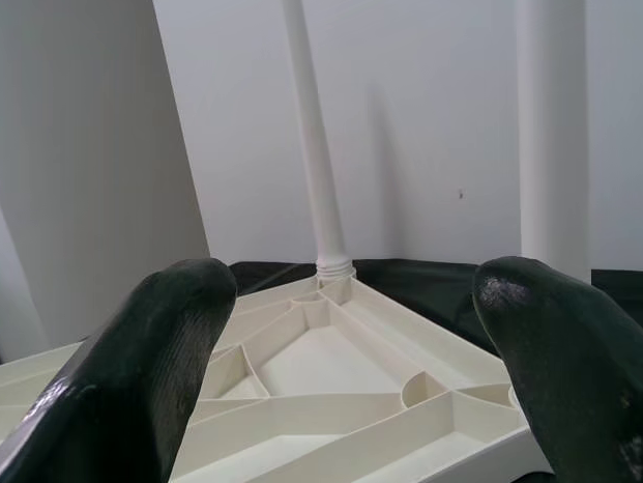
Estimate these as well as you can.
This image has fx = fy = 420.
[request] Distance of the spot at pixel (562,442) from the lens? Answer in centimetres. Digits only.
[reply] 7.3
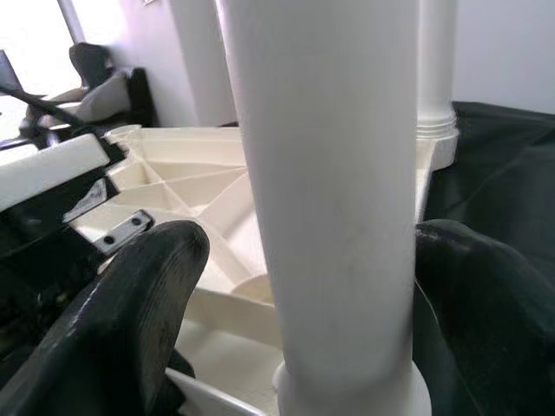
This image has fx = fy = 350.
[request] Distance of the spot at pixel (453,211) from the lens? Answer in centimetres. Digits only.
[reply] 31.3
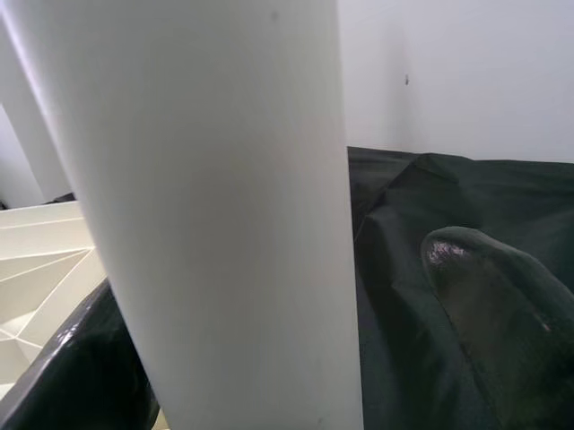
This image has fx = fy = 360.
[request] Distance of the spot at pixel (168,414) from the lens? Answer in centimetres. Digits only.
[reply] 6.4
